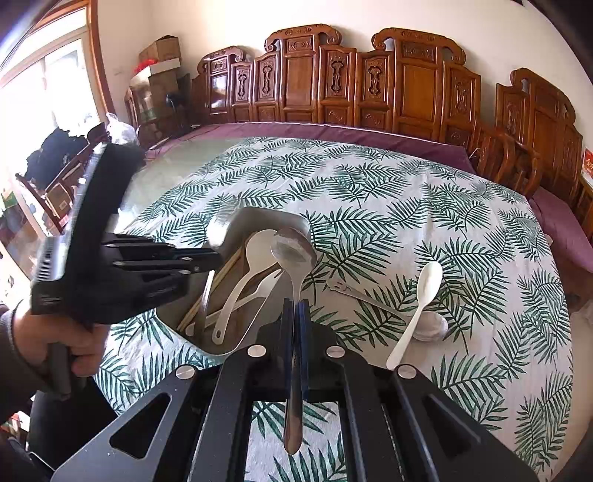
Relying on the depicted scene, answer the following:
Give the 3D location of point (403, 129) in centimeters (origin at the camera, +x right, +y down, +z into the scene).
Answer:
(58.4, -65.1, 100.2)

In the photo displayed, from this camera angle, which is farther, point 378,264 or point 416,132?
point 416,132

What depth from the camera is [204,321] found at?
0.264 meters

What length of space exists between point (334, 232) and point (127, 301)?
30.2 cm

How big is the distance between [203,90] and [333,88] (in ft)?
3.768

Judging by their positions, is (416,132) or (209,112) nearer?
(416,132)

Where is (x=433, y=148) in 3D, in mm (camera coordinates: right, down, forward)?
(654, -480, 859)

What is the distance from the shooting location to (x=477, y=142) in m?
0.756

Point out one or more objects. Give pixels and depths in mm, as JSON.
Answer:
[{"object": "leaf-print cloth", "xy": [408, 208], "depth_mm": 389}, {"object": "white spoon", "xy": [428, 283], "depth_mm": 256}, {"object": "metal spoon", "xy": [430, 324], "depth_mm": 220}]

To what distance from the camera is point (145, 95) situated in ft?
4.219

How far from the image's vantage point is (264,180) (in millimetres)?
504

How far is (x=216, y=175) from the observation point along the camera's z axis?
56.0 cm

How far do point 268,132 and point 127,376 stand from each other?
125.6 cm

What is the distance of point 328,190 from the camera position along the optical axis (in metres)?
0.448

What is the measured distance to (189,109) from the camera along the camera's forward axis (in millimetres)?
1566

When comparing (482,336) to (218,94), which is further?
(218,94)

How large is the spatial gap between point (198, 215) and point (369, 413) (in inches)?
18.04

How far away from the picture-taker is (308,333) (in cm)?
9.3
